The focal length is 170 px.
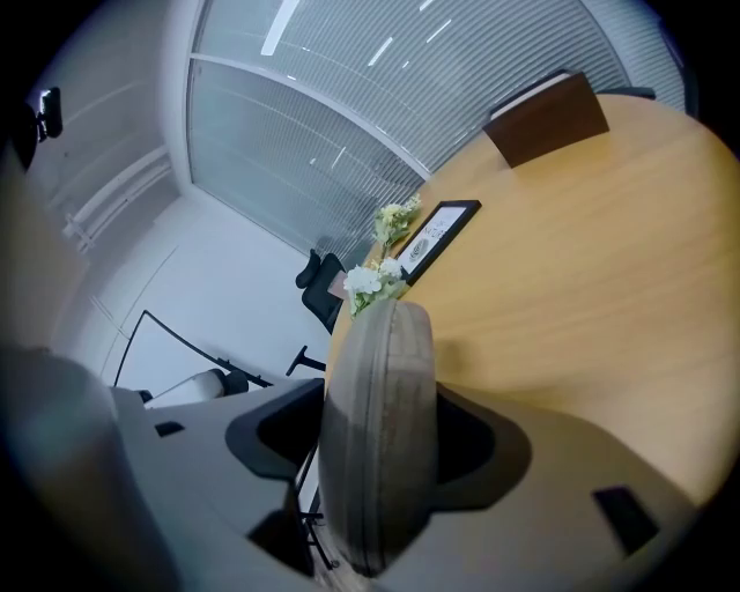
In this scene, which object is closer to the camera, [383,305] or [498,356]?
[383,305]

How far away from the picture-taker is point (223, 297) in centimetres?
114.1

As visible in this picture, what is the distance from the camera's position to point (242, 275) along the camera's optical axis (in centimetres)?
123.4

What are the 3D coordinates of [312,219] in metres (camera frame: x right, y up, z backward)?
(-0.424, 0.529, -1.119)

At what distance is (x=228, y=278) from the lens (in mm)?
1180

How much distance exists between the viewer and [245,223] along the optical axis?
4.187 ft

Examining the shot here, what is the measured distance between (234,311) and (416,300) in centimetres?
146.6

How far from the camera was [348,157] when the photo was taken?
733 mm

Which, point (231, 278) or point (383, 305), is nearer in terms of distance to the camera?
point (383, 305)

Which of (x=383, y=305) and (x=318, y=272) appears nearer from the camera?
(x=383, y=305)

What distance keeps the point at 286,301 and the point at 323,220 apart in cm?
72.8

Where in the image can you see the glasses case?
(377, 429)

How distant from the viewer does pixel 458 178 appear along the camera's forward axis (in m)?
0.417

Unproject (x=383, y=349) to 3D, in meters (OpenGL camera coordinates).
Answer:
(0.004, -0.025, -0.077)

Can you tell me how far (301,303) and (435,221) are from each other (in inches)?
51.67

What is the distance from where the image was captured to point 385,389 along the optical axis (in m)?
0.066

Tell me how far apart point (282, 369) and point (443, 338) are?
1.430 metres

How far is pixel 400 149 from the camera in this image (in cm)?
62.9
